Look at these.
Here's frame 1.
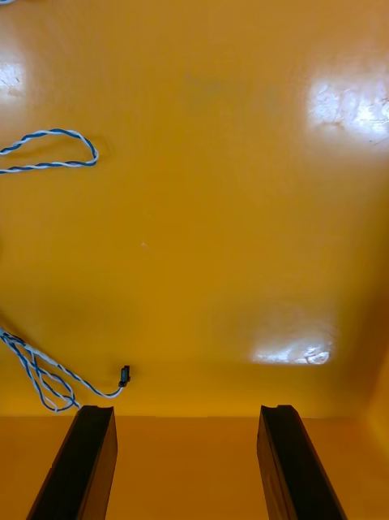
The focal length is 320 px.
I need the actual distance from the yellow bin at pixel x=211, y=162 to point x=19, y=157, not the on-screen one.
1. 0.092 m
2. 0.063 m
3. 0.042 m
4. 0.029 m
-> 1.
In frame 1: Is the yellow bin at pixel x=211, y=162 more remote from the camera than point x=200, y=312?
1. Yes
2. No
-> 2.
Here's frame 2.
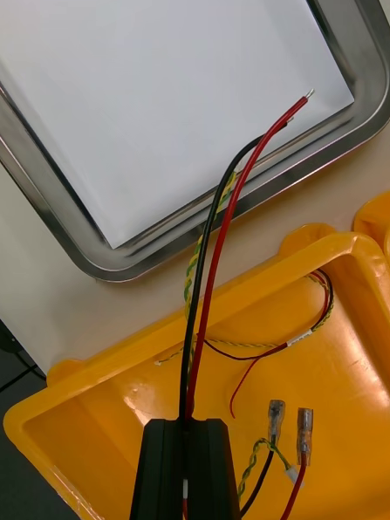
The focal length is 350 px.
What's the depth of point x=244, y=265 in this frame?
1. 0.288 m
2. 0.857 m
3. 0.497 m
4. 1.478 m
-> 1.
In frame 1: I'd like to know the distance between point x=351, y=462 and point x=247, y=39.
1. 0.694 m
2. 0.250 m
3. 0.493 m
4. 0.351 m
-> 2.
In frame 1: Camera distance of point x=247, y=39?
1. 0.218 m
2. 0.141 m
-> 2.
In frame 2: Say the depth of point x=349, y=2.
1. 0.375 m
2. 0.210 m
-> 2.
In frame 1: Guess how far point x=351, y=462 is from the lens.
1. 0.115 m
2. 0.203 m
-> 2.
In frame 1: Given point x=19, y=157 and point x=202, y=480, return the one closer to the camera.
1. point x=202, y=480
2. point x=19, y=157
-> 2.
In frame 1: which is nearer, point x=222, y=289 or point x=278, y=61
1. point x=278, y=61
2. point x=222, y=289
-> 1.
